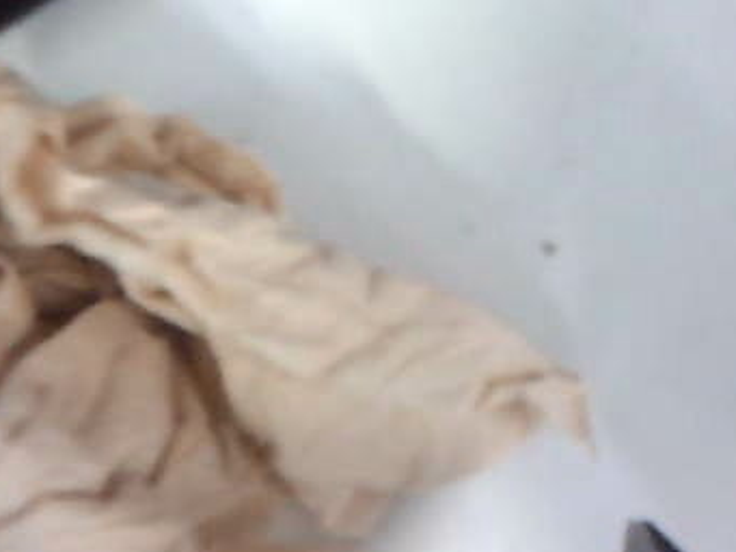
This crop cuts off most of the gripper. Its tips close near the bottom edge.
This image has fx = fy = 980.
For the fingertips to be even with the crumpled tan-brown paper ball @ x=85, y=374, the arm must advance 14 millimetres.
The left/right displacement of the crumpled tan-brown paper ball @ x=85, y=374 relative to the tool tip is 18 millimetres left.
